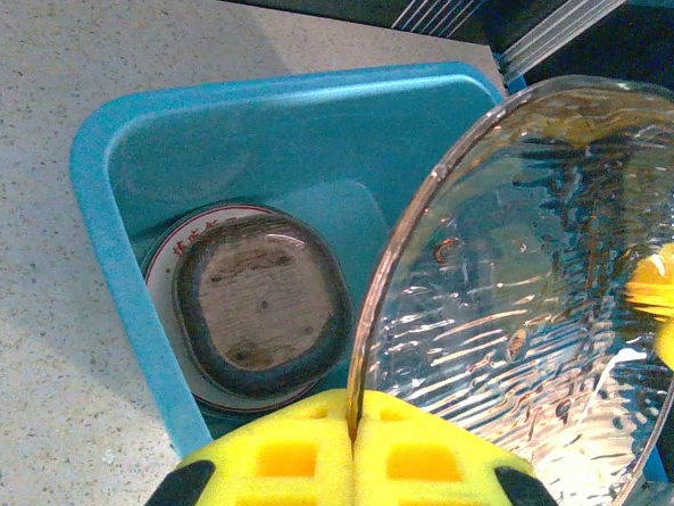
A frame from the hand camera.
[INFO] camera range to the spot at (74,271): 344 mm
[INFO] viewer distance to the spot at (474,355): 144 mm
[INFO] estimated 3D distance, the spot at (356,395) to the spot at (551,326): 113 mm
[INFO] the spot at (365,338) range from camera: 82 mm
